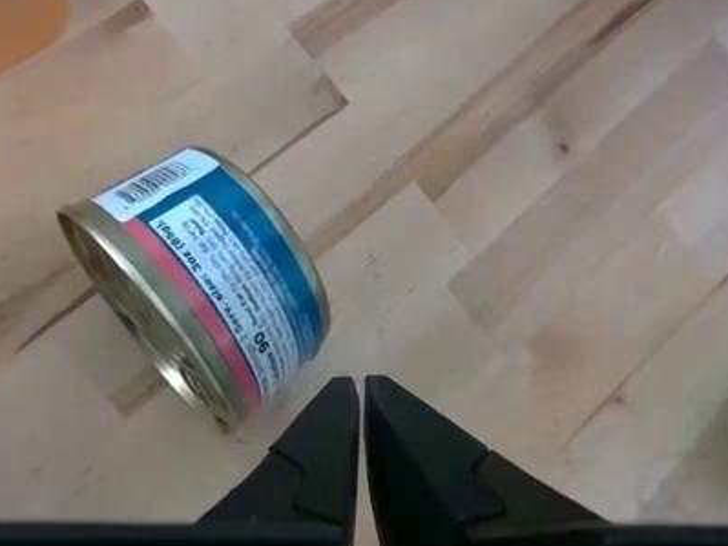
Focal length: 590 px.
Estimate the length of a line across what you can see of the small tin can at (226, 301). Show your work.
Actual span ≈ 7.4 cm
Opposite edges: (131, 175), (286, 380)
Apparent span = √((286 - 131)² + (380 - 175)²) = 257 px
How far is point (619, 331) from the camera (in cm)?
27.4
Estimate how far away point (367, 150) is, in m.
0.26
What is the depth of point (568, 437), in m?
0.26
